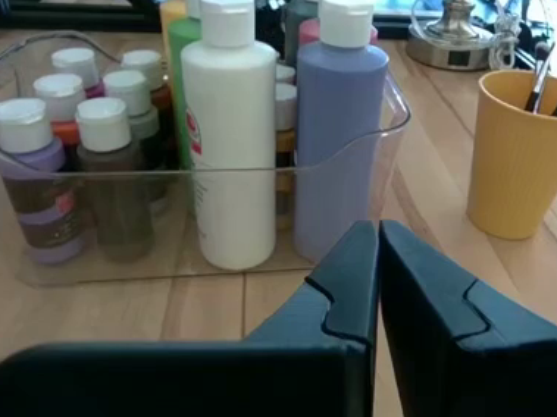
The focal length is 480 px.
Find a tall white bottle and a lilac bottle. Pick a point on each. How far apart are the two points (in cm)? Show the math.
Tall white bottle: at (228, 62), depth ≈ 22.9 cm
Lilac bottle: at (341, 63), depth ≈ 24.2 cm
Difference across the image ≈ 5.4 cm
Depth difference = 24.2 - 22.9 = 1.3 cm
Straight-line distance = √(difference across the image² + depth difference²) = √(5.4² + 1.3²) = 5.6 cm
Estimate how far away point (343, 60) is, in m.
0.243
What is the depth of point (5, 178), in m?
0.235
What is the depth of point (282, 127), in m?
0.290
